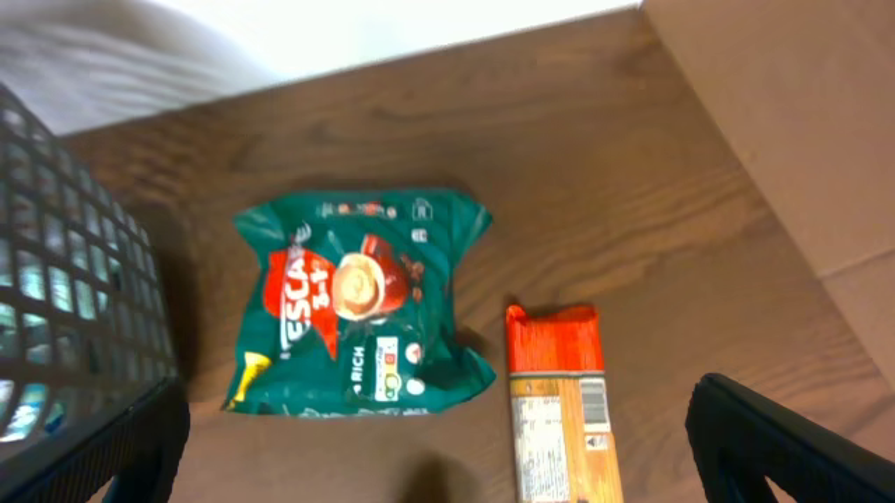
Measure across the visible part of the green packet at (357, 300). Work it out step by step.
True size ≈ 18.6 cm
Opposite edges: (355, 192), (360, 414)
Size in the image = √((360 − 355)² + (414 − 192)²) = 222 px
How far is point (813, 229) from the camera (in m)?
0.467
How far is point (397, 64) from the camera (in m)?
0.560
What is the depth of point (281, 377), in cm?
35.6
